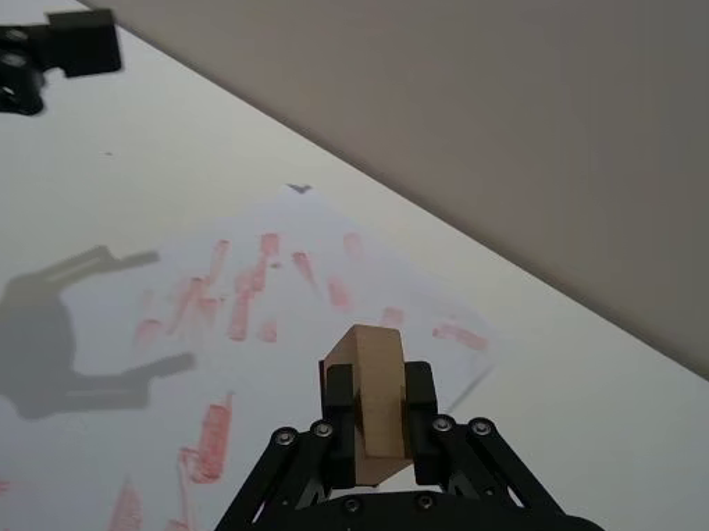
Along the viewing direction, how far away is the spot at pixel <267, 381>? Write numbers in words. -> thirty-one centimetres
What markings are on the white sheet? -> Smudgy reddish-pink marks
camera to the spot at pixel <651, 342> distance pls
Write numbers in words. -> forty-one centimetres
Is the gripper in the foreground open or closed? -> It is closed around the thing it's holding.
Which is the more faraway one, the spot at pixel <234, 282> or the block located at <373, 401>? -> the spot at pixel <234, 282>
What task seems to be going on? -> Possibly stamping or marking paper
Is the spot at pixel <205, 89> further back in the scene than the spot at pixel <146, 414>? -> yes
